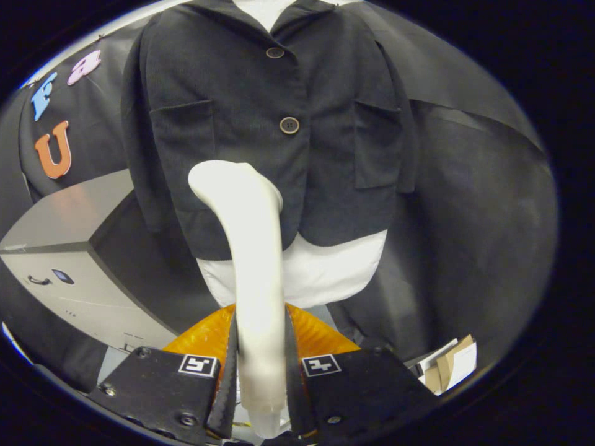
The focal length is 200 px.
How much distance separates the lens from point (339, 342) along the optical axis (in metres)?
0.089

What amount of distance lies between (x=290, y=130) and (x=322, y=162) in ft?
0.205

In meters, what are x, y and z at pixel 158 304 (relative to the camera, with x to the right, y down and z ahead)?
(-0.232, 0.164, 0.255)

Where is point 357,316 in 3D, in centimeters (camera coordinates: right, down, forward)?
(40.2, 65.8, 107.7)

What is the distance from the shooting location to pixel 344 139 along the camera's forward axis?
0.775 ft

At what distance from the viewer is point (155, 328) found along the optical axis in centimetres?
25.4

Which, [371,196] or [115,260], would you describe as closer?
[115,260]

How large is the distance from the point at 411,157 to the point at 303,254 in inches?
11.46

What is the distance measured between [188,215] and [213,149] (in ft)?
0.331

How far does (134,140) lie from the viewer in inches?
7.05

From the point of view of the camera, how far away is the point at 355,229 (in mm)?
301

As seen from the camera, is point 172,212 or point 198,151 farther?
point 172,212

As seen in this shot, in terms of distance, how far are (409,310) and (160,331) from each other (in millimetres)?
932

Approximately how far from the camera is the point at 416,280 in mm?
677

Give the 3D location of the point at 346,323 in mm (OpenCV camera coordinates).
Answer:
(331, 701, 1060)

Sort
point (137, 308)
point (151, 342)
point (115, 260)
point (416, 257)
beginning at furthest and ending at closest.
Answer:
point (416, 257) → point (151, 342) → point (137, 308) → point (115, 260)

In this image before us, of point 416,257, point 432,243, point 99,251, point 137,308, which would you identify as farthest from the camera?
point 416,257

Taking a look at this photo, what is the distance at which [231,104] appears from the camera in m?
0.176

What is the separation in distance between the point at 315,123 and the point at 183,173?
173mm

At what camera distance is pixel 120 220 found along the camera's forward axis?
187 mm

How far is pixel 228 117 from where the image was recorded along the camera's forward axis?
0.601ft

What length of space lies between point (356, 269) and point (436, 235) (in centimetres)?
40.5
